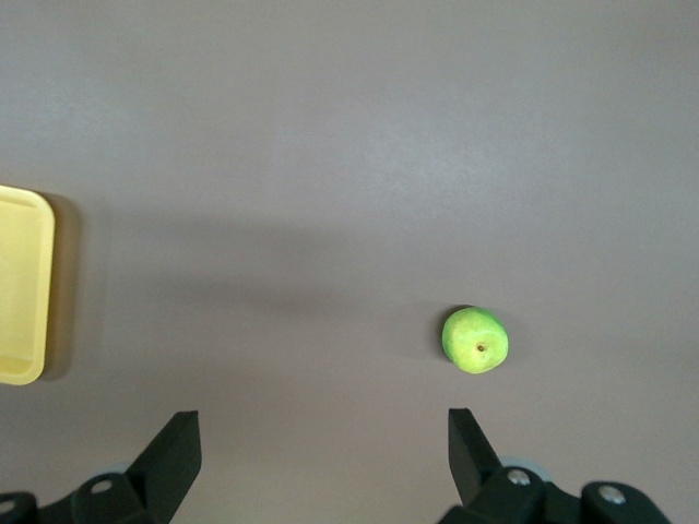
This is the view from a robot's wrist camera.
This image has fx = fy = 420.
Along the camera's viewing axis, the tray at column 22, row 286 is 56.6 centimetres out.
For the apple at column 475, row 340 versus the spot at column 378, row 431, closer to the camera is the apple at column 475, row 340.
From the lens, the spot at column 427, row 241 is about 55.7 centimetres away.
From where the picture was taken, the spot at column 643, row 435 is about 59.7 centimetres away.
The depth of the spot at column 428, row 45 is 51.4 centimetres.
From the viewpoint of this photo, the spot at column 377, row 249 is 55.9 centimetres away.
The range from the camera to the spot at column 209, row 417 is 60.1 centimetres.
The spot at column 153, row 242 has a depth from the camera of 56.0 centimetres.
